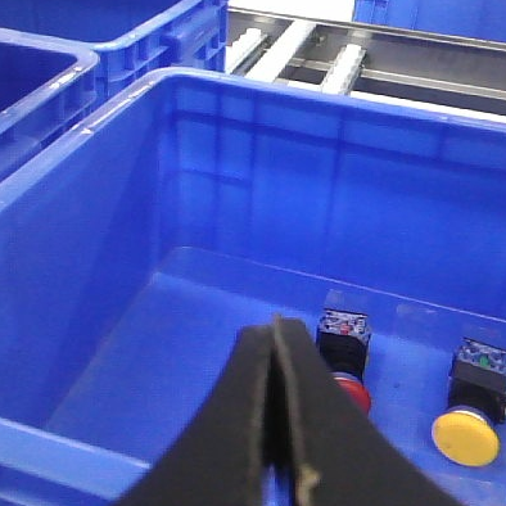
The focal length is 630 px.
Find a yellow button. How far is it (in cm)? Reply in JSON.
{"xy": [465, 437], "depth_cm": 36.5}
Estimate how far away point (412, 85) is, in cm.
108.9
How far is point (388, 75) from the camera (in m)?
1.11
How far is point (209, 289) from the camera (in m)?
0.49
